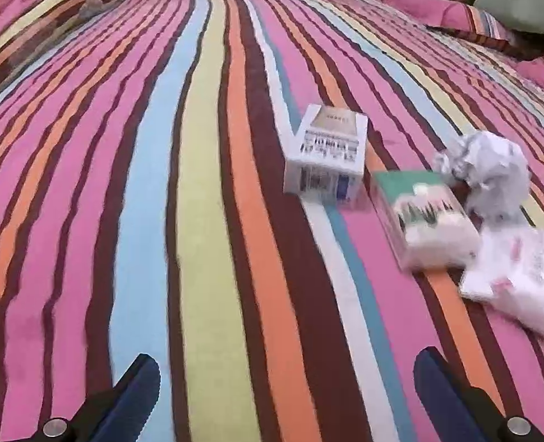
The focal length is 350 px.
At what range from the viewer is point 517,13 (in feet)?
1.94

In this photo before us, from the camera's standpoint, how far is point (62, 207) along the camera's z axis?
20.5cm

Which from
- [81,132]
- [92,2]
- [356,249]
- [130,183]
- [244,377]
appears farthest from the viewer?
[92,2]

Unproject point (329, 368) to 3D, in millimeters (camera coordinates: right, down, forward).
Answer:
(26, 66, 144)

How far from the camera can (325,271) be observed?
181 millimetres

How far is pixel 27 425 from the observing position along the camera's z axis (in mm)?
110

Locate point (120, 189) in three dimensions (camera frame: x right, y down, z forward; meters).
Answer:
(-0.102, -0.023, 0.218)

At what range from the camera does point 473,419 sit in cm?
6.5

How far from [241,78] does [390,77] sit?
184 mm

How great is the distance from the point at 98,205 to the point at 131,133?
0.08 meters

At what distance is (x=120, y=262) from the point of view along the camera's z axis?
0.18 m

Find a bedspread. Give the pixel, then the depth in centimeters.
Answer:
(184, 216), 20.3 centimeters

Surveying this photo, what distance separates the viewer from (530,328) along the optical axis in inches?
6.01

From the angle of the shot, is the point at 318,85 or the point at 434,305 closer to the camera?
the point at 434,305

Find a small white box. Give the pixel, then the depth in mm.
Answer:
(328, 150), 208 mm

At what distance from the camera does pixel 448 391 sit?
78mm

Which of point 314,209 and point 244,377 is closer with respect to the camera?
point 244,377

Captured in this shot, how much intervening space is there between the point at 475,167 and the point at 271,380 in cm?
17.4
